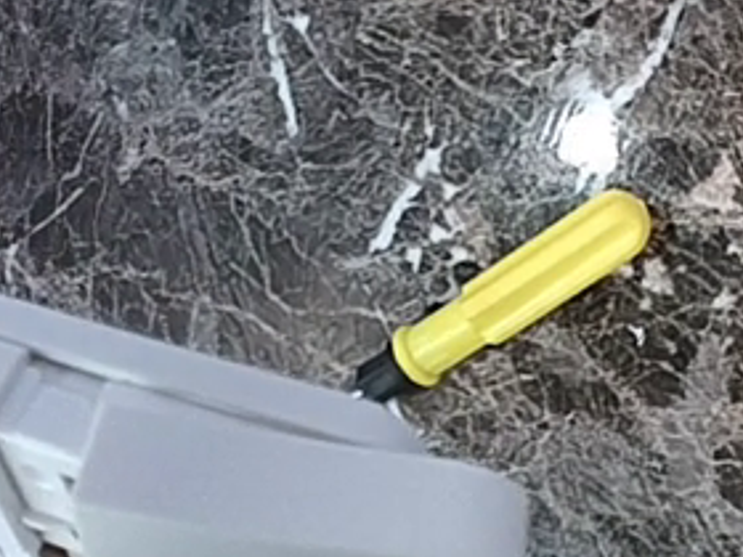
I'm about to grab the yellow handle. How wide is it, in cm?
1.9 centimeters.
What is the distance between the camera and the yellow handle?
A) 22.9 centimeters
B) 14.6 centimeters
A)
